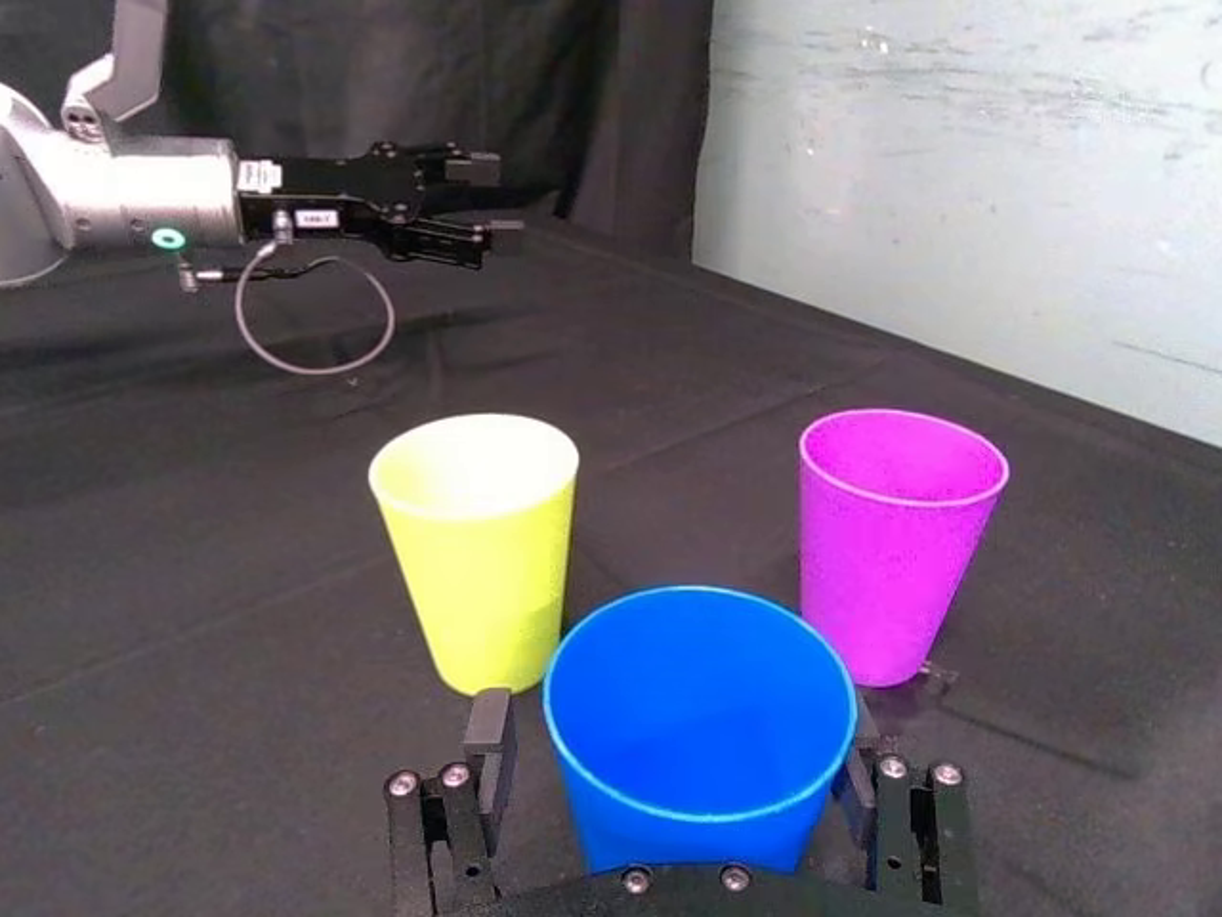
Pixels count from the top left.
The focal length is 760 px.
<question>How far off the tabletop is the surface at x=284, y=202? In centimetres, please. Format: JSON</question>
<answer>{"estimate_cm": 11.8}</answer>
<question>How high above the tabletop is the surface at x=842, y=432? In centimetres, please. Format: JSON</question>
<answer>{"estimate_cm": 7.3}</answer>
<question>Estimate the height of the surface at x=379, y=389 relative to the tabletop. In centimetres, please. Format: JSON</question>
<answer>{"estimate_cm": 0.0}</answer>
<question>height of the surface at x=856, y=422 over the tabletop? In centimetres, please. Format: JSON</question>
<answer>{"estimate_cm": 7.6}</answer>
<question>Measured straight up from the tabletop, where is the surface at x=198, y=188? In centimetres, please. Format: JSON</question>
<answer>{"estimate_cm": 12.8}</answer>
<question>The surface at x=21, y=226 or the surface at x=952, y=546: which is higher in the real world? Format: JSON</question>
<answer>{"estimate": "surface at x=21, y=226"}</answer>
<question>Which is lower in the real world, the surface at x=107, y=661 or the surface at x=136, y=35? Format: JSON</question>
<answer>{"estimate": "surface at x=107, y=661"}</answer>
